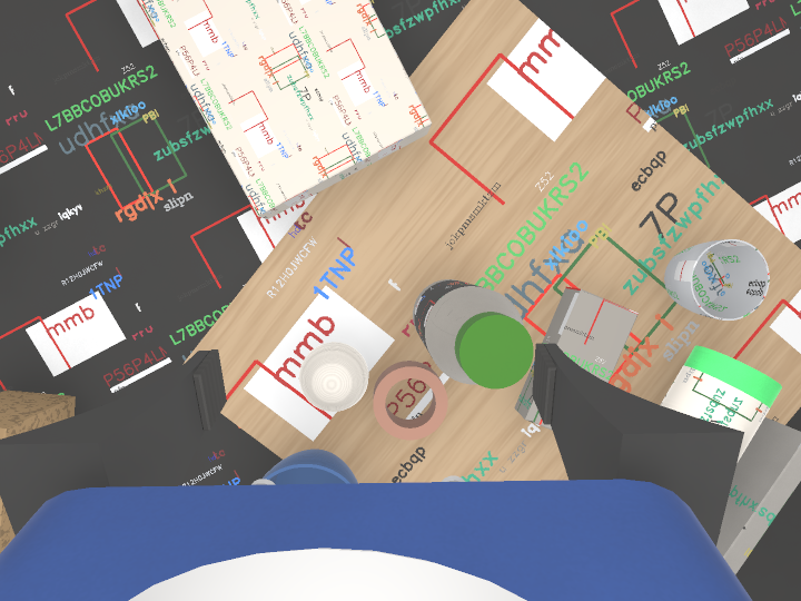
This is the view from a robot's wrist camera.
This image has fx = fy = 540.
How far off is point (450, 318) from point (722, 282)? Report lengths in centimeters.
22.6

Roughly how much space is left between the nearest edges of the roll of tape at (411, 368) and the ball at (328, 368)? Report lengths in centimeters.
0.6

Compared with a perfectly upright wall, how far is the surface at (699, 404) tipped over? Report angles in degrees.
40

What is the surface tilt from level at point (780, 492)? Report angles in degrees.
0

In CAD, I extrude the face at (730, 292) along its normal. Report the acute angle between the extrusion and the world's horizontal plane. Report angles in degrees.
10

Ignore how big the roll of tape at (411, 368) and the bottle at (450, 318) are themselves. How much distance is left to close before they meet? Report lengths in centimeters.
1.3

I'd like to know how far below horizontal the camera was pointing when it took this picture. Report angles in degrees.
85

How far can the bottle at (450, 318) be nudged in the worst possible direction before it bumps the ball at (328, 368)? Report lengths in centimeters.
3.7

